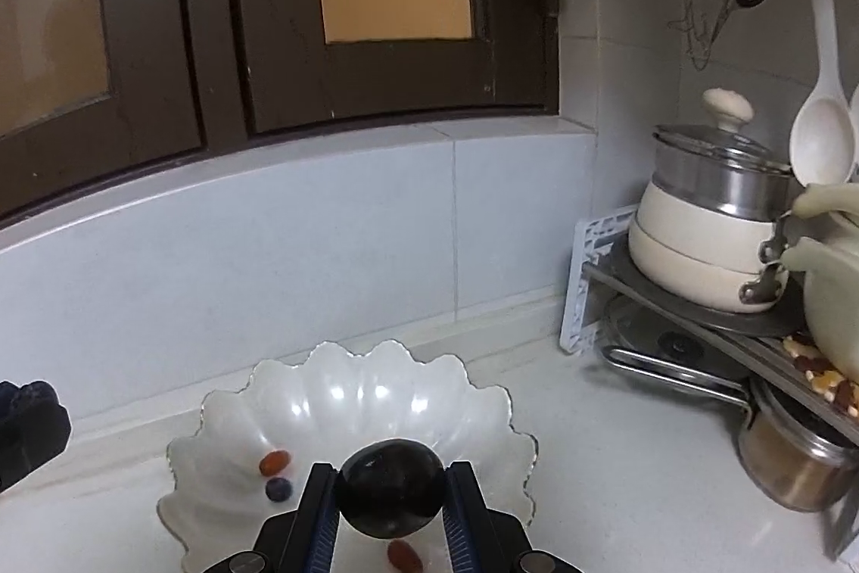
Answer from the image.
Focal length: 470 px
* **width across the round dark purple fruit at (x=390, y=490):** 28 millimetres.
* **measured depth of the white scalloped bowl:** 438 millimetres.
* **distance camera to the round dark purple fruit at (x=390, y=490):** 110 millimetres.
